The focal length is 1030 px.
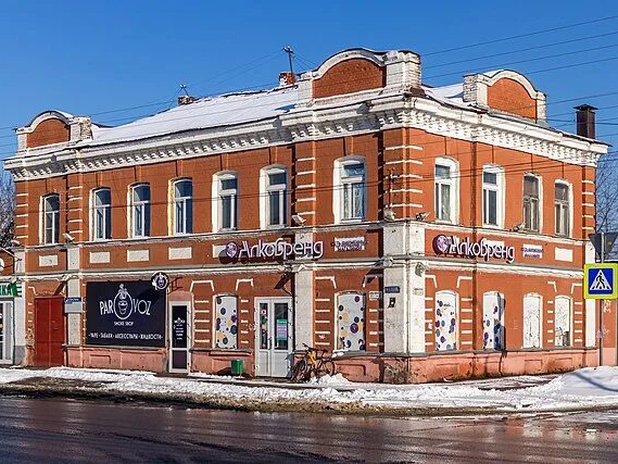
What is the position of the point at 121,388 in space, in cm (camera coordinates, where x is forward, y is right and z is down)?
(2857, -521, 434)

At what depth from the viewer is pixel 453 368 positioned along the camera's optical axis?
29719 mm

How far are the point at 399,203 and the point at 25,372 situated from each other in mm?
15215

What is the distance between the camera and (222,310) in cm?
3308

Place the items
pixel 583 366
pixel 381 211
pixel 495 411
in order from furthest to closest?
1. pixel 583 366
2. pixel 381 211
3. pixel 495 411

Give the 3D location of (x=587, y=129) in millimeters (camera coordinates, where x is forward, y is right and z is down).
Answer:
(36411, 9806, -3601)

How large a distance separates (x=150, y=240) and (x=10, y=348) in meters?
8.79

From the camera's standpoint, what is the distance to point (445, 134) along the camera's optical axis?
2995 cm

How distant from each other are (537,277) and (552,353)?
257 cm

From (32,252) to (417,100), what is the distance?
18.1 meters

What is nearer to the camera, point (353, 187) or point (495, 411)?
point (495, 411)

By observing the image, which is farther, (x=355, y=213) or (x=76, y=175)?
(x=76, y=175)

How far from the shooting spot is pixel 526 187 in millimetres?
33214

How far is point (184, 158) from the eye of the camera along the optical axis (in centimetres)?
3433

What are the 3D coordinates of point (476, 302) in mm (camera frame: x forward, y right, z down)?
(30690, 4974, 2099)

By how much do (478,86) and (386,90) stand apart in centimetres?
393

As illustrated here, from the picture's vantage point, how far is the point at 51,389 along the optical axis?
29.2m

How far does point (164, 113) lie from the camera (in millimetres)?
42041

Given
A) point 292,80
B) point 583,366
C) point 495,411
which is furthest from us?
point 292,80

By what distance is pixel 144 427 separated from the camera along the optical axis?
1882 cm

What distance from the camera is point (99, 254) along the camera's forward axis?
3688cm

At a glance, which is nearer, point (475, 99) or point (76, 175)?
point (475, 99)

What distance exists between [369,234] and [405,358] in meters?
3.66
